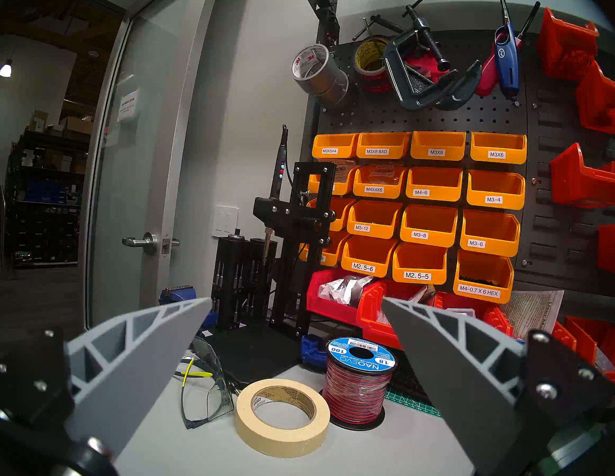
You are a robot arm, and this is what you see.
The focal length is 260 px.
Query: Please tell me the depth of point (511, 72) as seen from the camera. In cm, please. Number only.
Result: 33.3
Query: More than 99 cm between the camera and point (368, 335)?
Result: nope
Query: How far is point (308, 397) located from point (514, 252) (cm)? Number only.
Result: 37.8
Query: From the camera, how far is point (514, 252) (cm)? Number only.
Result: 37.7
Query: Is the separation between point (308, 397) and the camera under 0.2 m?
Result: nope
